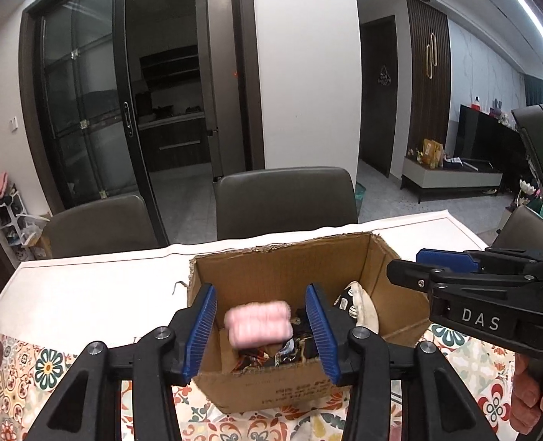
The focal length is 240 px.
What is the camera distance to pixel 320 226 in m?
0.618

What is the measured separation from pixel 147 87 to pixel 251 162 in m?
2.652

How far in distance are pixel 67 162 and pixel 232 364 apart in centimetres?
170.5

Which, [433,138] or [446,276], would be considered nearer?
[446,276]

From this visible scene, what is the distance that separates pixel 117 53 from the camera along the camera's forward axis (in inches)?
33.80

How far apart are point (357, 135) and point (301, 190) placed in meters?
0.935

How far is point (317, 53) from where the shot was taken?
1.013 m

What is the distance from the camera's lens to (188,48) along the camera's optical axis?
2399 mm

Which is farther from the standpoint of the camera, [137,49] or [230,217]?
[137,49]

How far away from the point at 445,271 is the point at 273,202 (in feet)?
1.659

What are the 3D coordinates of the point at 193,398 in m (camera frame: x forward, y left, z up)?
(0.235, 0.101, -0.237)

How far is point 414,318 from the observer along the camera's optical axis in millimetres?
206

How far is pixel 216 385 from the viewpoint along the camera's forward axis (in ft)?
0.495

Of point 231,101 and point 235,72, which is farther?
point 231,101

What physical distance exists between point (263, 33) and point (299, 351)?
130.3cm

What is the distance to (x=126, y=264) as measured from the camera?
46.8 centimetres

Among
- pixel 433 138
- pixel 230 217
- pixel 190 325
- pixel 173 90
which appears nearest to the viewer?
pixel 190 325

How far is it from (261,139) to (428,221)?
3.102 ft

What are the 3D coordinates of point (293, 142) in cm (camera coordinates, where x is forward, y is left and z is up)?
(127.3, -12.5, 43.9)

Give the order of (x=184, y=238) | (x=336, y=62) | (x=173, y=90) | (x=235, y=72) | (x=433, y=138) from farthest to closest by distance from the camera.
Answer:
1. (x=173, y=90)
2. (x=433, y=138)
3. (x=184, y=238)
4. (x=235, y=72)
5. (x=336, y=62)

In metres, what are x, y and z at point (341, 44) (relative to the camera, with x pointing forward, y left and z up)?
(0.991, -0.395, 0.973)

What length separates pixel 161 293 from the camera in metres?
0.400

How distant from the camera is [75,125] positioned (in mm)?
1022
